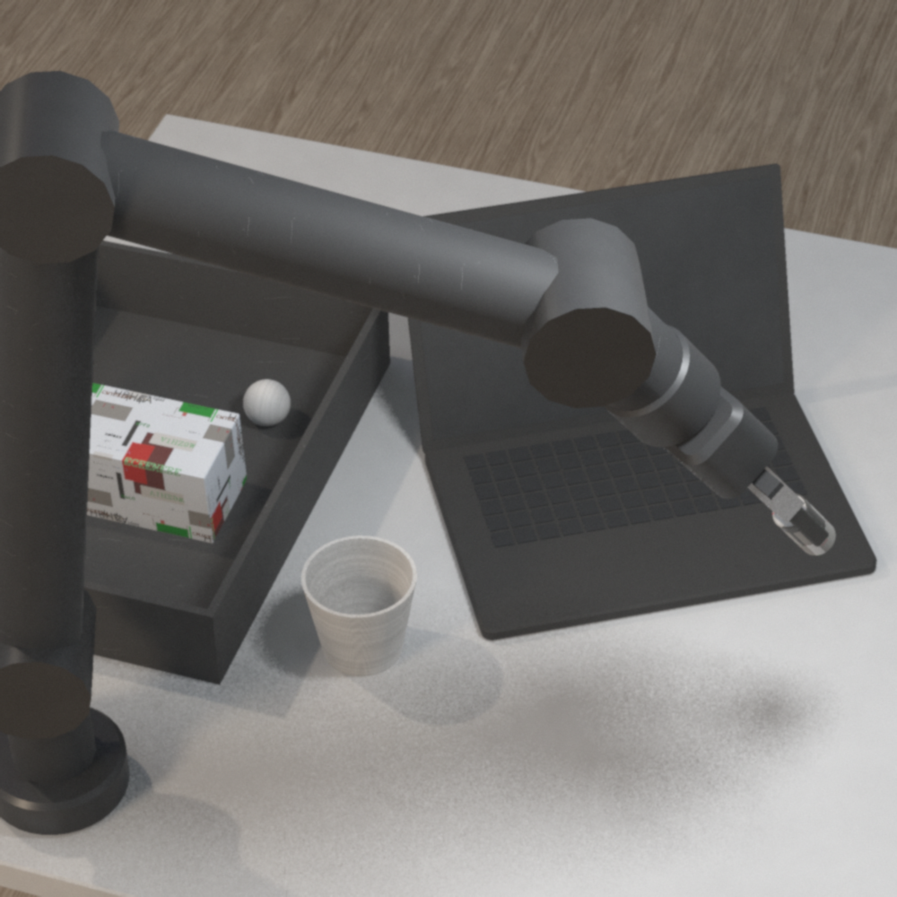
In camera coordinates, the laptop at (587,483) has a depth of 2.16 meters.
Along the camera's viewing axis, the ball at (266,403) is 2.20 meters out.
Edge to edge, the ball at (266,403) spans 0.04 meters.
The physical width of the cup at (360,590) comes out to 0.08 meters.
